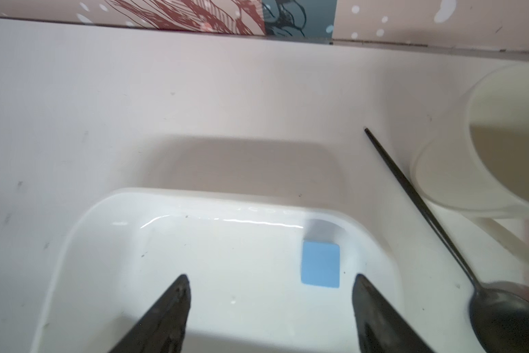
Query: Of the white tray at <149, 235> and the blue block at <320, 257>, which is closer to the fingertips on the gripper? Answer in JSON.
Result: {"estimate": "blue block"}
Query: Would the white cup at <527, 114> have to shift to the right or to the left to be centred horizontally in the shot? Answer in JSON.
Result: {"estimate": "left"}
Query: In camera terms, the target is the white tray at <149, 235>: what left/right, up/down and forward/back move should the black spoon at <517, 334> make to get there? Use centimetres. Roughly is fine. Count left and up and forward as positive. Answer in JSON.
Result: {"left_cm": 30, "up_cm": 5, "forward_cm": 7}
